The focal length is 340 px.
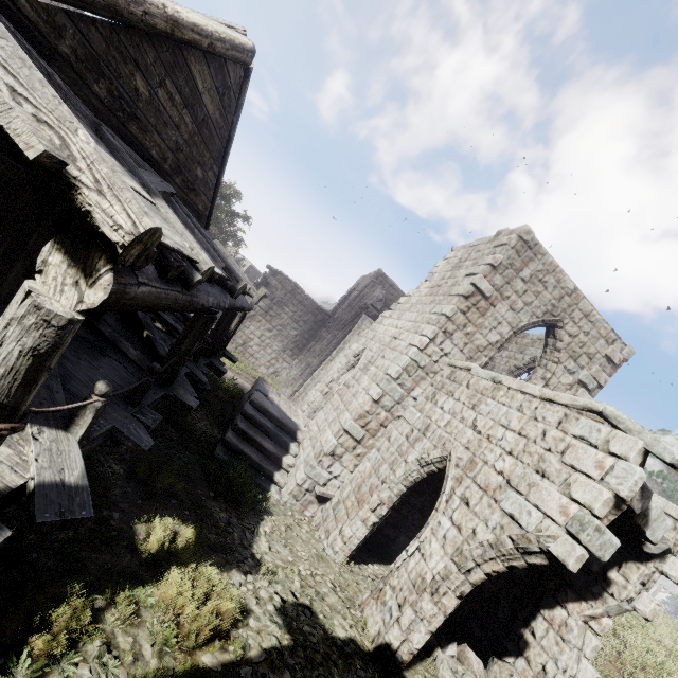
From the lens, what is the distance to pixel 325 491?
10016 millimetres

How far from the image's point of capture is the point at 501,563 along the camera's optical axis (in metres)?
5.21

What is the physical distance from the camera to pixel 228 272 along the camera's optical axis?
6.91 m

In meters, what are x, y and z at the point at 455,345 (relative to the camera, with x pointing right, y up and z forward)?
(3.54, -0.21, 10.35)

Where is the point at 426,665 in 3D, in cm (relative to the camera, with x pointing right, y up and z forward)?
(160, -598, 620)

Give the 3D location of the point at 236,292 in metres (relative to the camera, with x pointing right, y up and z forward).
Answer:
(-2.13, 0.96, 7.08)

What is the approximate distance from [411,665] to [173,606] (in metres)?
4.56

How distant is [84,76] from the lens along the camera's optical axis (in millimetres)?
4223

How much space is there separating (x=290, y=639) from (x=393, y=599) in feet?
7.07

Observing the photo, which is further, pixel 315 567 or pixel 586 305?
pixel 586 305

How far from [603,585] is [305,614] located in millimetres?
5808

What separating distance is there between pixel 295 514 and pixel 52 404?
719 centimetres

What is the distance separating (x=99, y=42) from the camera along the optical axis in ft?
13.4

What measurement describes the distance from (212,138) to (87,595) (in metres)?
8.06

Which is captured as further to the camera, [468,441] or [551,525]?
[468,441]

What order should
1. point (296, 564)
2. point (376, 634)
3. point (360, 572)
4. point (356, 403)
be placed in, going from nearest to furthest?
point (376, 634) → point (296, 564) → point (360, 572) → point (356, 403)

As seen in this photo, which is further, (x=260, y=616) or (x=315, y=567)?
(x=315, y=567)

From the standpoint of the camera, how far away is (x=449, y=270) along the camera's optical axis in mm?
12820

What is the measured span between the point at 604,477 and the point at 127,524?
272 inches

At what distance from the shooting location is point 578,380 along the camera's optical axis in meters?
11.3

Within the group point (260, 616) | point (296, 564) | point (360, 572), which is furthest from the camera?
point (360, 572)

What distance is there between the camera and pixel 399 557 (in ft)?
21.6

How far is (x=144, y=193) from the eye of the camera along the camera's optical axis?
431cm
